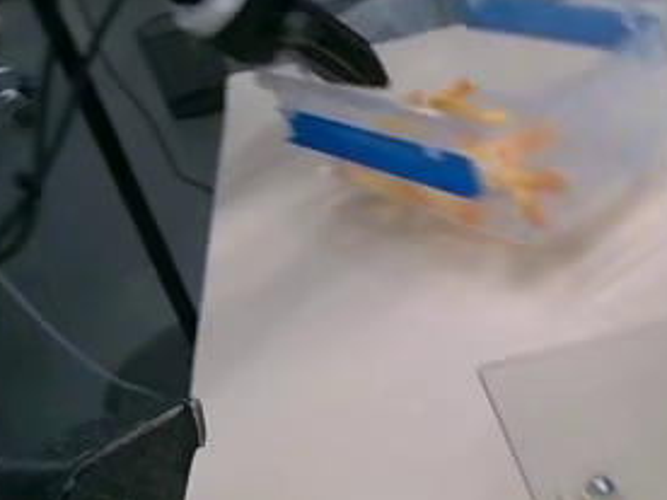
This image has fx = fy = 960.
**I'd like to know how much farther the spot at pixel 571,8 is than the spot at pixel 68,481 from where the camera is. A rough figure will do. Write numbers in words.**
four hundred seventy-four millimetres

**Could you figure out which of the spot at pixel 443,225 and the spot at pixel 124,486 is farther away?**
the spot at pixel 443,225

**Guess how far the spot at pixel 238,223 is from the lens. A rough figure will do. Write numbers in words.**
five hundred sixty-five millimetres

